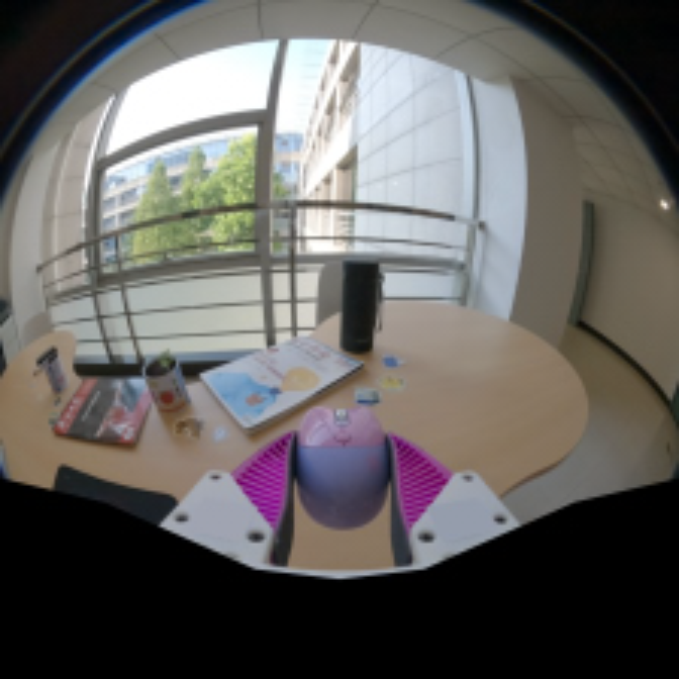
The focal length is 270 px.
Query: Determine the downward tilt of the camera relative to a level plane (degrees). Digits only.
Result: 26
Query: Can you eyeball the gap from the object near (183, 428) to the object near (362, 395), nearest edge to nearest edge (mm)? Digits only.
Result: 272
